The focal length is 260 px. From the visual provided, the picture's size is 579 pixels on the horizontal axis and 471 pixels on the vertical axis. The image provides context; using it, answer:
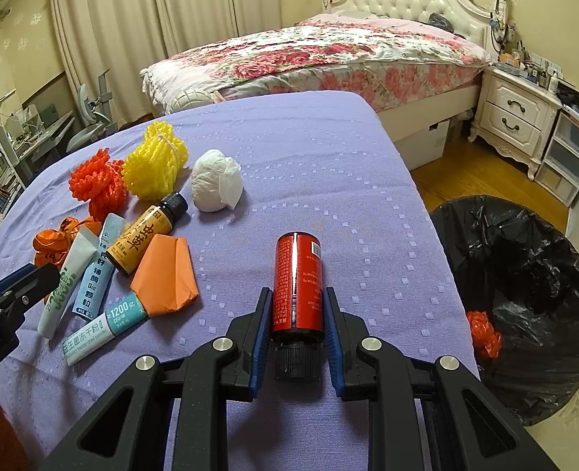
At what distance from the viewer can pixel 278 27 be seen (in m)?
2.340

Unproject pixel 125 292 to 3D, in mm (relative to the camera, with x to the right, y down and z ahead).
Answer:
(-110, 38, 143)

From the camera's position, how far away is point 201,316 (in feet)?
0.419

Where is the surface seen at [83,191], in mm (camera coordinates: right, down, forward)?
(-168, -35, 156)

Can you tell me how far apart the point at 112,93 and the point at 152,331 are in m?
2.849

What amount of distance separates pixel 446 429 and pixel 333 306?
0.066m

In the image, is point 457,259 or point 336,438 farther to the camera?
point 457,259

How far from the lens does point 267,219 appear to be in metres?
0.168

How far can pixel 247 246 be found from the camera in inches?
6.11

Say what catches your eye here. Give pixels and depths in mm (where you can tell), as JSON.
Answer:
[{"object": "orange-red scrap", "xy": [483, 335], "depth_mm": 227}, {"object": "red bottle", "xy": [298, 285], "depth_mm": 109}, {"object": "black bag", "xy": [526, 281]}]

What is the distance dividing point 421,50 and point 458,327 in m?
1.083

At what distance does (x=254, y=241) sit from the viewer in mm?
157

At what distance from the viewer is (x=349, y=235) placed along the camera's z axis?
0.149 m

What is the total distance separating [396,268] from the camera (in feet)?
0.425

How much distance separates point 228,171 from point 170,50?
2.762m

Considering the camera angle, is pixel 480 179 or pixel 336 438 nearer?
pixel 336 438

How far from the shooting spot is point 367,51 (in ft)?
2.073

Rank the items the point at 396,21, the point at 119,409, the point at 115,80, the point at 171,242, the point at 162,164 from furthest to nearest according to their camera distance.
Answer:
the point at 115,80
the point at 396,21
the point at 162,164
the point at 171,242
the point at 119,409
